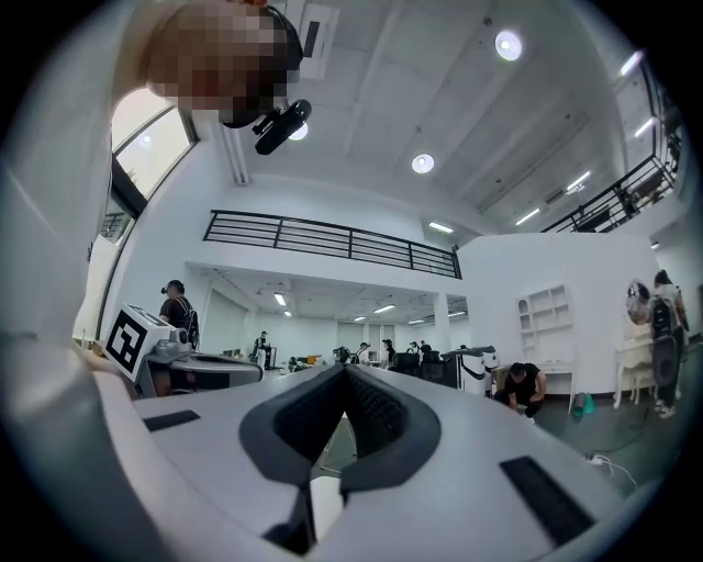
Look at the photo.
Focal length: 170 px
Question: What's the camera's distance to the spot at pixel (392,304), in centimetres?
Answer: About 481.0 cm

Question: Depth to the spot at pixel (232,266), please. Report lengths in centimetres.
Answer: About 257.5 cm

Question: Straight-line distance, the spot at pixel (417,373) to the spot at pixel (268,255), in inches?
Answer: About 114.9 in

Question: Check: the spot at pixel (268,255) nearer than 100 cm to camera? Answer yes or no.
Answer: No

